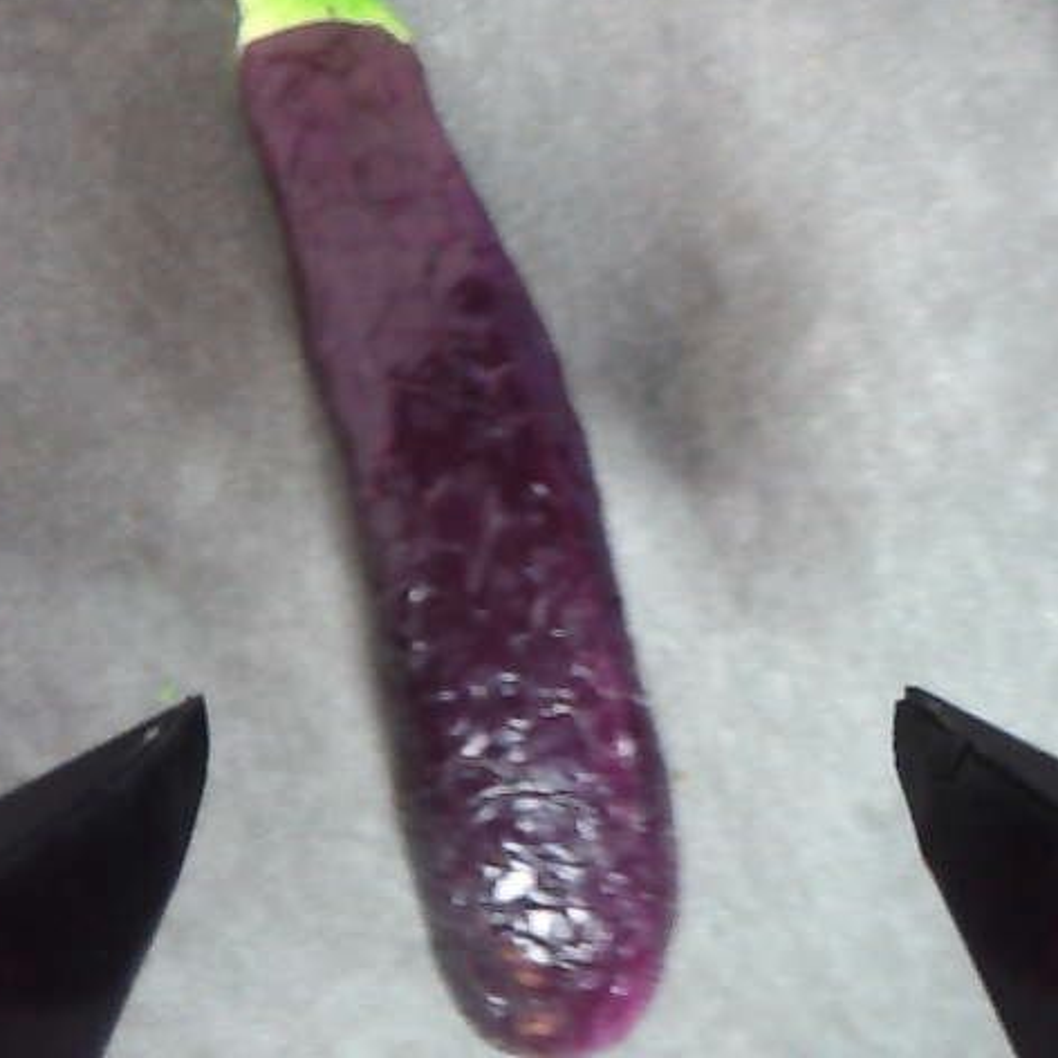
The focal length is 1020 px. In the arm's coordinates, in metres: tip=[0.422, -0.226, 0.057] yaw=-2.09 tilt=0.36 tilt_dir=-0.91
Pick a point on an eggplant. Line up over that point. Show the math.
Eggplant: pixel (494, 635)
Spot straight below the gripper: (543, 710)
Offset right in the picture: about -0.007 m
Offset up in the picture: about 0.011 m
Picture right, in the arm's axes = (cos(yaw), sin(yaw)) = (cos(-2.09), sin(-2.09)) = (-0.496, -0.868)
Picture up, in the arm's axes = (-sin(yaw), cos(yaw)) = (0.868, -0.496)
Move = offset right * picture right + offset up * picture up = -0.007 * (-0.496, -0.868) + 0.011 * (0.868, -0.496) = (0.013, 0.001) m
Goal = tip + move = (0.422, -0.226) + (0.013, 0.001) = (0.435, -0.225) m
Length of the move = sqrt(0.013^2 + 0.001^2) = 0.013 m
Lined up before moving (within 0.02 m)? 0.013 < 0.02, so yes
